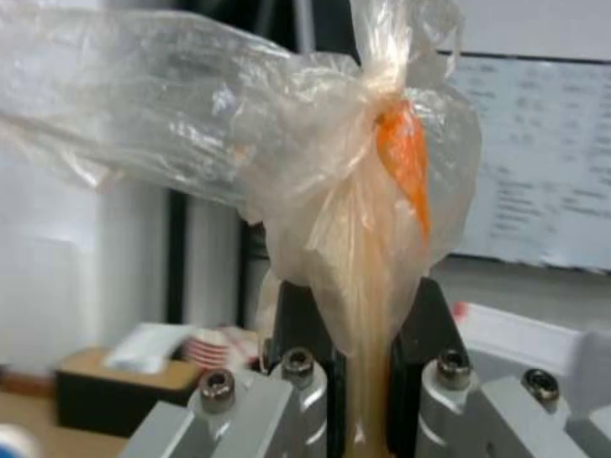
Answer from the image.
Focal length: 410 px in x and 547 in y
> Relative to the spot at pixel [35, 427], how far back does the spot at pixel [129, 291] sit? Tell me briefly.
Something like 19 cm.
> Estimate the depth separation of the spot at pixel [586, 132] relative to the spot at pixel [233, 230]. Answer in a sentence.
It's 84 cm deeper.
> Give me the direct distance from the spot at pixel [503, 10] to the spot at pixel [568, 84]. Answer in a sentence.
They're about 47 cm apart.
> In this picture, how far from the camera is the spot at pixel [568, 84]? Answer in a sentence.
It's roughly 221 cm from the lens.
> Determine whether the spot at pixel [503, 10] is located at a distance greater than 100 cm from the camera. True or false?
true
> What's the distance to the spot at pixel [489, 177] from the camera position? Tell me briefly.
Approximately 231 cm.
